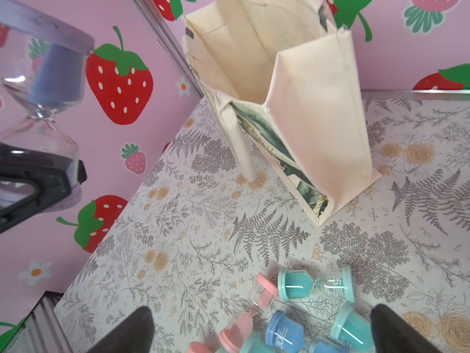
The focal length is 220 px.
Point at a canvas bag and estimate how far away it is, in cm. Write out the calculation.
Pixel: (305, 66)
Opposite edges: (224, 134), (356, 69)
Size in the image = √((356 - 224)² + (134 - 69)²) = 147 px
True size ≈ 14.0 cm
Depth = focal length × true size / size in the image = 220 × 14.0 / 147 = 21.0 cm
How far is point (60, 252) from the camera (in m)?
0.600
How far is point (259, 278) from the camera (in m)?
0.334
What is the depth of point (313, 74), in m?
0.212
